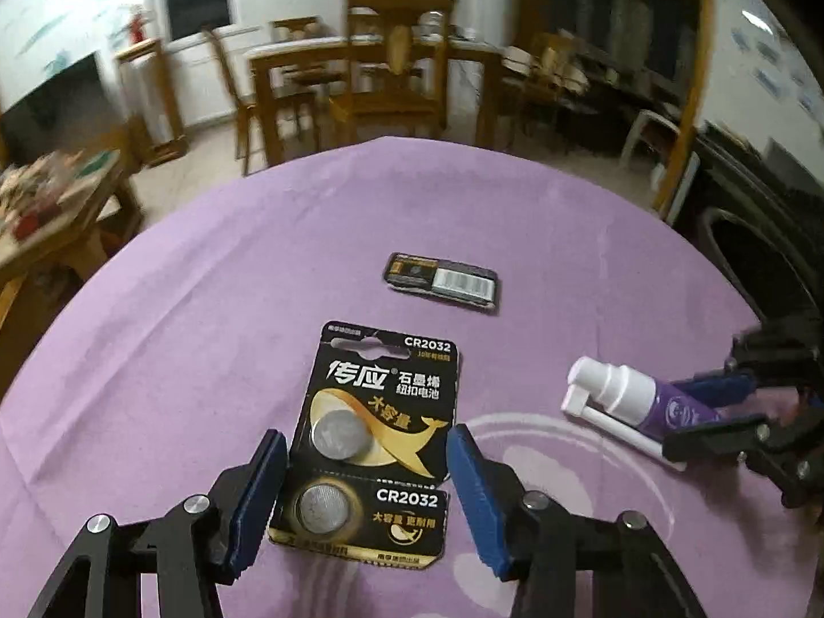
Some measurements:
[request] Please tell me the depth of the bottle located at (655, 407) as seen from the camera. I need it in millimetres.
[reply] I'd say 104 mm.
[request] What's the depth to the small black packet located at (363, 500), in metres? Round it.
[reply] That's 0.11 m.
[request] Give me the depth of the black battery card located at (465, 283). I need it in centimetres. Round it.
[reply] Roughly 17 cm.
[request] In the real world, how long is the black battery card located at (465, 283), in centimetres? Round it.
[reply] I'd guess 6 cm.
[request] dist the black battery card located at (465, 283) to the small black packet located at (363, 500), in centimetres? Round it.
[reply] ~11 cm
